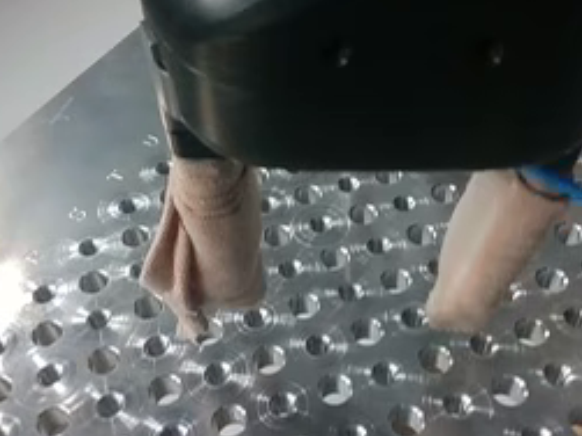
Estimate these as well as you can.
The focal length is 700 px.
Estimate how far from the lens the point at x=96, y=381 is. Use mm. The camera is 190 millimetres from the point at x=96, y=381.
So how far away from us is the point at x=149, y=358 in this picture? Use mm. Maybe 194 millimetres.
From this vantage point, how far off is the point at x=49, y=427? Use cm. It's 18.1 centimetres away.
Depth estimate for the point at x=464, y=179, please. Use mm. I'd say 232 millimetres.
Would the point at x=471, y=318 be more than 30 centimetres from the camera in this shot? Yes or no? no
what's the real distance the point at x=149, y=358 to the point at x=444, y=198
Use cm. ~10.5 centimetres
